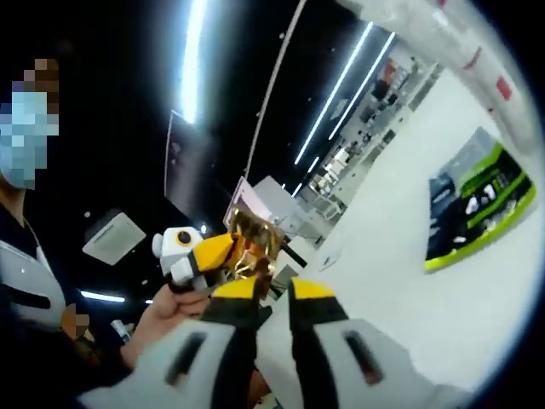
Q1. What depth does the camera see point (294, 232) at (m)?
A1. 4.63

Q2. What depth does the camera see point (358, 95) at (m)?
A2. 4.41

Q3. What depth does the camera see point (343, 299) at (m)?
A3. 0.20

Q4. What depth does the camera see point (178, 139) at (m)?
A4. 0.74

Q5. What depth does the camera see point (289, 269) at (m)?
A5. 1.96

Q6. What depth does the camera see point (297, 152) at (m)?
A6. 5.09

Q7. Give the depth of point (364, 121) relative to the camera. (in m)
A7. 4.38

Q8. If I drew a straight line from point (294, 232) to point (364, 121), how long would it be (m)?
A8. 3.82

